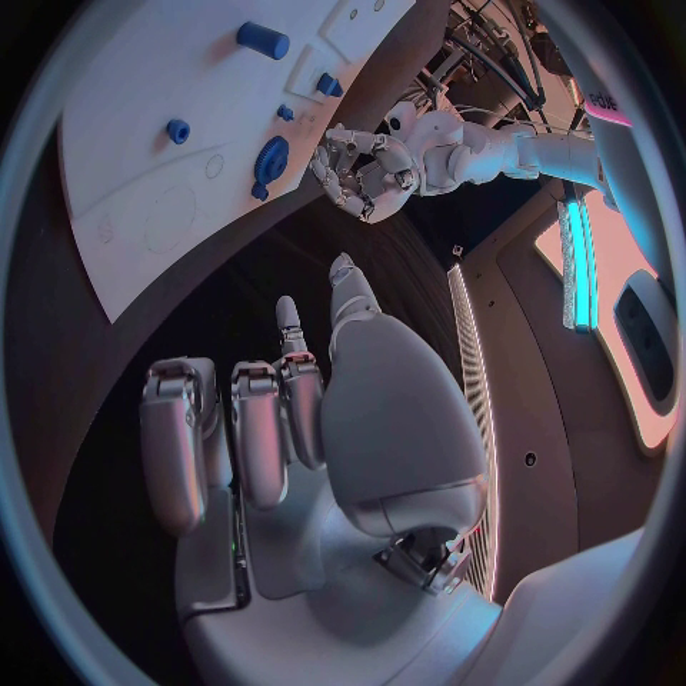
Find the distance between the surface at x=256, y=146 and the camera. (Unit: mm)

174 millimetres

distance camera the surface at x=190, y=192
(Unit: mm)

135 millimetres

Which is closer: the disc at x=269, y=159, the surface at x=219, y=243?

The disc at x=269, y=159

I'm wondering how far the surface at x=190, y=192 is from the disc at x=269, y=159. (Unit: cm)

11.3 centimetres

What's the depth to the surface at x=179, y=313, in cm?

24.2 centimetres

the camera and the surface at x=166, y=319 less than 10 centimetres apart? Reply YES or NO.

NO

